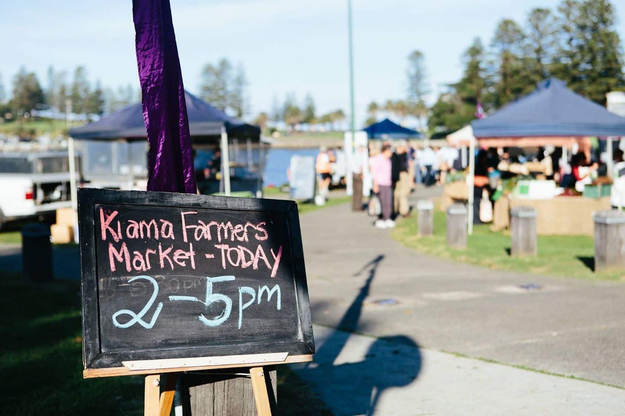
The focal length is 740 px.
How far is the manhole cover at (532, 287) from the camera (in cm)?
942.2
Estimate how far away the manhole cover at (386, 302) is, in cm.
878.5
